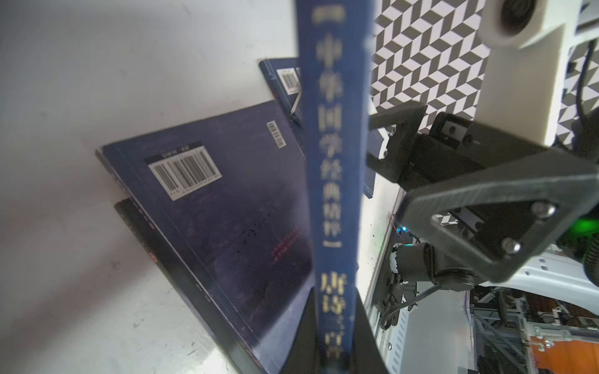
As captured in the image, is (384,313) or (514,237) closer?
(514,237)

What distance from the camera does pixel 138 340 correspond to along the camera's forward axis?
0.134m

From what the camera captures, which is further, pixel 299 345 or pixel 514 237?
pixel 514 237

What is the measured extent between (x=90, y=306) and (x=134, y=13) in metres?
0.220

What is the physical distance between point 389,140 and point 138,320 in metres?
0.223

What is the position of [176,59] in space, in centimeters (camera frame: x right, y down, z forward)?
(-12.9, -11.9, 19.9)

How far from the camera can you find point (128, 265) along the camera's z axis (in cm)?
13.8

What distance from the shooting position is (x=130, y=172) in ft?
0.413

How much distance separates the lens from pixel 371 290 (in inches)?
13.00

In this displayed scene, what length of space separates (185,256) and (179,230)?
0.053ft

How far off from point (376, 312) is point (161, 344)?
285mm

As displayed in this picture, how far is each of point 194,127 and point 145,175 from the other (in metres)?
0.044

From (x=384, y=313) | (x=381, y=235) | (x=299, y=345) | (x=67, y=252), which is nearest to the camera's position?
(x=299, y=345)

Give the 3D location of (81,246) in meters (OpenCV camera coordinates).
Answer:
(-0.139, 0.030, 0.127)

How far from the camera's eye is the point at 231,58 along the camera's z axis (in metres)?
0.246

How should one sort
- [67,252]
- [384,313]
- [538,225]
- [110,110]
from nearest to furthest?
[538,225] → [67,252] → [110,110] → [384,313]

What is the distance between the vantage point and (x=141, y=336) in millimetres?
136

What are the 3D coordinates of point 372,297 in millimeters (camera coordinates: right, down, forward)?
(96, 153, 328)

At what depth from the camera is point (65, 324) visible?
0.115 metres

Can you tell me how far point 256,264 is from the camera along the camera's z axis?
14.9cm

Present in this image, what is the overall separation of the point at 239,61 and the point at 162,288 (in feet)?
0.782

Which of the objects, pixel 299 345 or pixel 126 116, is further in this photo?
pixel 126 116

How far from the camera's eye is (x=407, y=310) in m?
0.396
